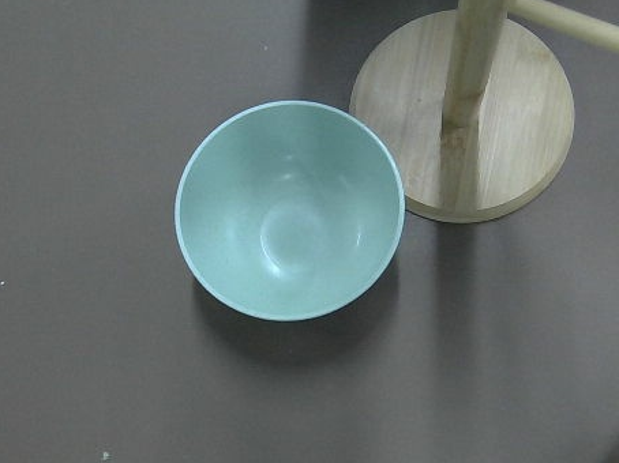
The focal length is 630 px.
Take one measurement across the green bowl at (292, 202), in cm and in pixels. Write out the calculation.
True span ≈ 13.3 cm
Opposite edges: (175, 210), (404, 210)
Span in pixels = 404 − 175 = 229 px
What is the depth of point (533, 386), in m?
0.396
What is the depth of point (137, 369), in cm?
41.0
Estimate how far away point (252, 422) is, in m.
0.400
